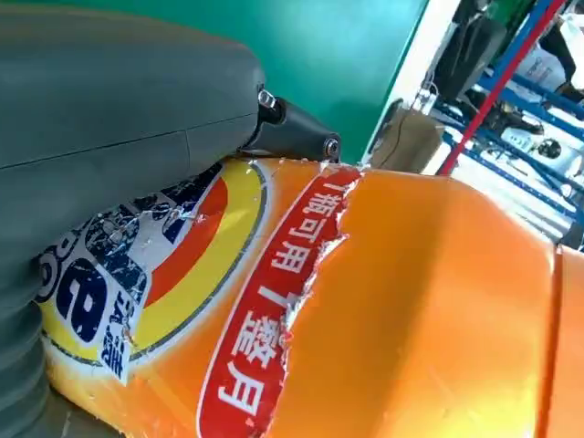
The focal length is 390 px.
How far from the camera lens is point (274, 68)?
1.634 feet

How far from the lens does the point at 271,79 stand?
508 millimetres

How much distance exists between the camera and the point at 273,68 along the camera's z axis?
0.498 metres

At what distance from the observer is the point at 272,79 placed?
51.0 centimetres
